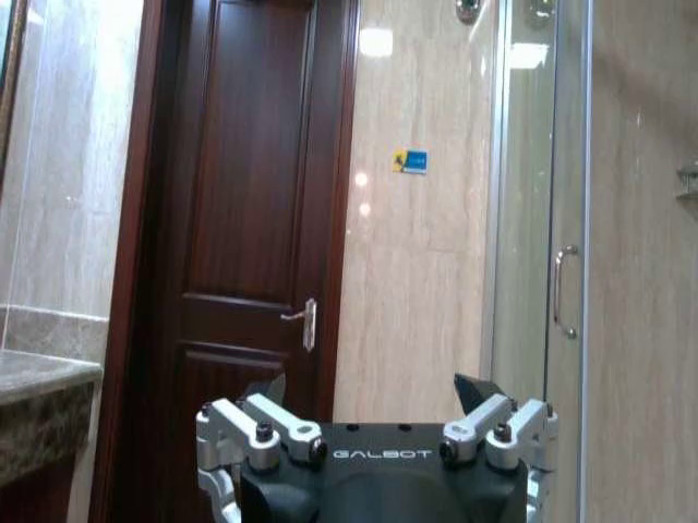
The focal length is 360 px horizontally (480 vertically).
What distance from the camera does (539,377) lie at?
0.919 metres

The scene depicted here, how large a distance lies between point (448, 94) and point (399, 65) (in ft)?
0.621

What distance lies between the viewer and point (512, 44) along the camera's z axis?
1214 millimetres

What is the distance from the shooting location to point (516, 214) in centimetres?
115.7

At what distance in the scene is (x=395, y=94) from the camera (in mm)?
1253

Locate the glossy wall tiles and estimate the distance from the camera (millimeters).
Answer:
[376, 45], 1271 millimeters

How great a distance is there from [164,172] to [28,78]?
1.783 ft

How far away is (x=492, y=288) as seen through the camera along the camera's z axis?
1160 mm

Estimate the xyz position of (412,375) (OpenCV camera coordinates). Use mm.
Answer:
(201, 268, 1178)

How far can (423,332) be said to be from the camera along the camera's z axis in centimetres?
118.6

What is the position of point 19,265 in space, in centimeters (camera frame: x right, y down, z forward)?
(-118.3, -0.6, 125.6)

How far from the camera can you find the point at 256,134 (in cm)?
136.2

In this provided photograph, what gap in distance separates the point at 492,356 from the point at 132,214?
1282mm

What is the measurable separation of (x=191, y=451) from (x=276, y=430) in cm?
135.9

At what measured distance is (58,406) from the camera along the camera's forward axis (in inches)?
41.64

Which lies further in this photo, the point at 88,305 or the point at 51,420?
the point at 88,305

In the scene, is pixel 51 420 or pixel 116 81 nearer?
pixel 51 420
